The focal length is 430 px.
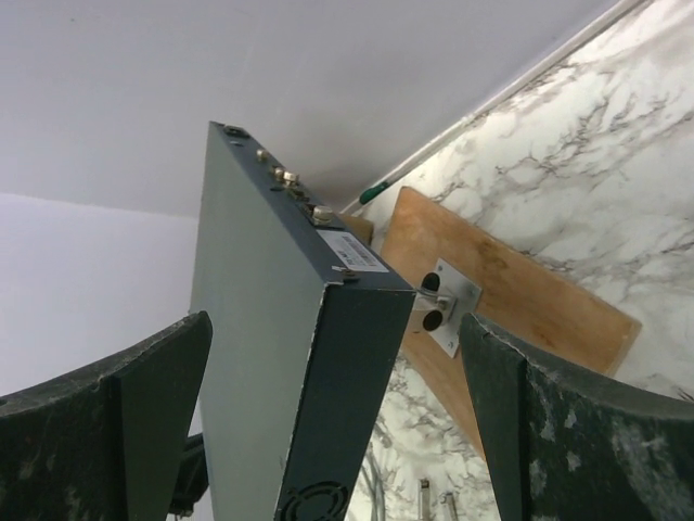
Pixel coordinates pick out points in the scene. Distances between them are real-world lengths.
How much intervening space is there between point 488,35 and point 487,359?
1.551 feet

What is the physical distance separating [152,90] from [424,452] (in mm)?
632

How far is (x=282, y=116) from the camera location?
0.642 m

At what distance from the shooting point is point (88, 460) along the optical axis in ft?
0.264

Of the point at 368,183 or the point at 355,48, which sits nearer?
the point at 355,48

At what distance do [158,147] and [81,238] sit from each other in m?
0.361

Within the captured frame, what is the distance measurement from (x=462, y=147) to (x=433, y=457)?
433 mm

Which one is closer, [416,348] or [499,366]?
[499,366]

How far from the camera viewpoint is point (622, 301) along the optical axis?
0.368 meters

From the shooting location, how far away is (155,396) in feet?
0.353

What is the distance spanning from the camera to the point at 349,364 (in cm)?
18.3

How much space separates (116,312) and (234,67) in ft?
2.096

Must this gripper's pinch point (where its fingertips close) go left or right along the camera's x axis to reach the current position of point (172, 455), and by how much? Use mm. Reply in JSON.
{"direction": "left", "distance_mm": 44}

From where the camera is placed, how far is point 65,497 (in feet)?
0.244

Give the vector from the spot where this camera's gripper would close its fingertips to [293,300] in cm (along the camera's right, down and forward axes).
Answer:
(-2.0, -0.3, 4.4)

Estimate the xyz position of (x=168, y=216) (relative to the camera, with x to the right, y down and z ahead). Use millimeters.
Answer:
(-437, -113, 1018)

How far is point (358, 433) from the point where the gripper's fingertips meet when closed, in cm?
8.5

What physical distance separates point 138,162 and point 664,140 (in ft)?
2.577

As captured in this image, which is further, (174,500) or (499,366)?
(174,500)

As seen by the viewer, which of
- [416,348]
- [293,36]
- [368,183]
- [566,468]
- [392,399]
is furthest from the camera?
[368,183]

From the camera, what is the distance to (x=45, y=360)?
33.49 inches

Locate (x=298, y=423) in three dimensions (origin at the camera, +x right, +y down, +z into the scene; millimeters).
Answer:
(-23, 70, 186)

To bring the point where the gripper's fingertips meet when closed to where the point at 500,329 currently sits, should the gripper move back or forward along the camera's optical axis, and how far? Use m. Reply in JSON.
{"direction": "back", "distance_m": 0.032}

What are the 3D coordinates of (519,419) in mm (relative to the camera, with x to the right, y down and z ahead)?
(38, 35, 95)

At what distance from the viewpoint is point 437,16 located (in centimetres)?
45.6

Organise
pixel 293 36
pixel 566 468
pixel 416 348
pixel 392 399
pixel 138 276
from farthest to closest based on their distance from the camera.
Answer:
pixel 138 276
pixel 392 399
pixel 416 348
pixel 293 36
pixel 566 468

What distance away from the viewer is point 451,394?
538mm
